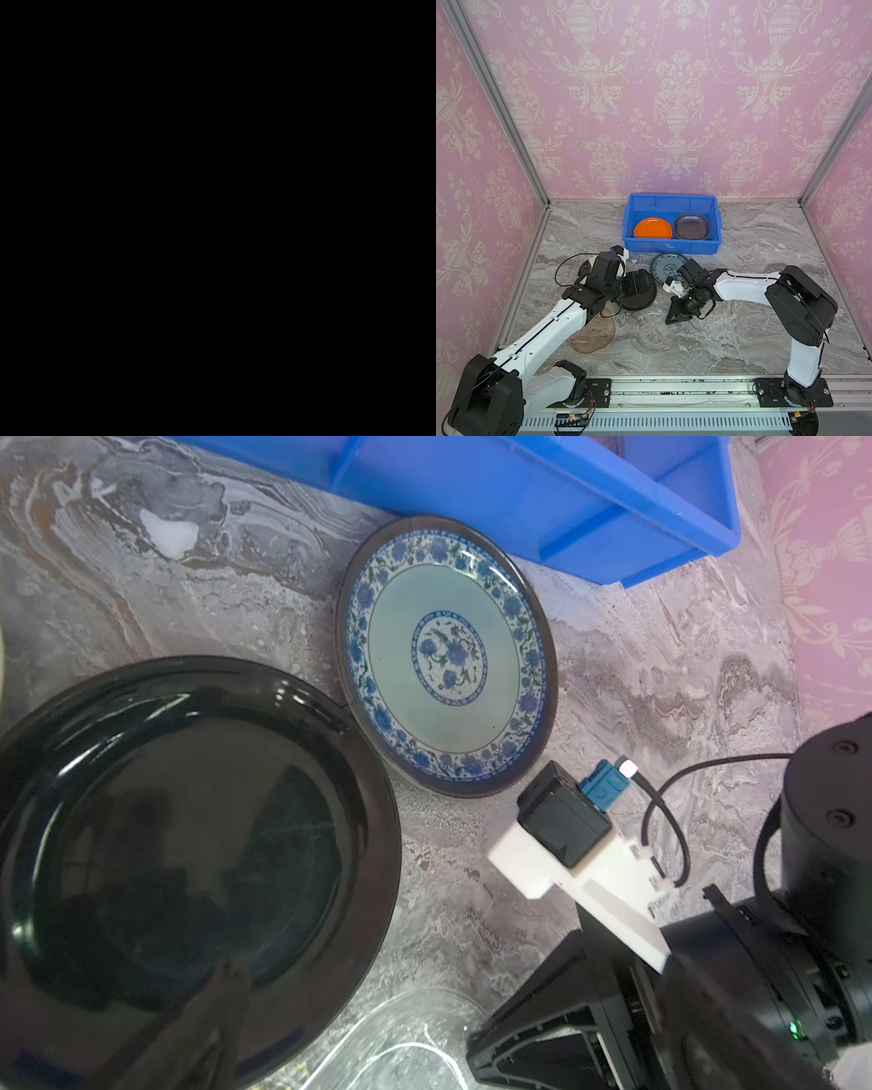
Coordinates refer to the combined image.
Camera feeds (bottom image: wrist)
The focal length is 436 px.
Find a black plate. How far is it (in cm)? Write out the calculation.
Pixel: (158, 833)
Endpoints: (19, 722), (300, 1051)
Apparent size = √((300 − 19)² + (1051 − 722)²) = 433 px
True size ≈ 14.5 cm
Distance from the camera = focal length × true size / apparent size = 436 × 14.5 / 433 = 14.6 cm
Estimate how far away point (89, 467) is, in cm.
17.2
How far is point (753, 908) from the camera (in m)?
0.188
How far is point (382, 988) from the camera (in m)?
0.211
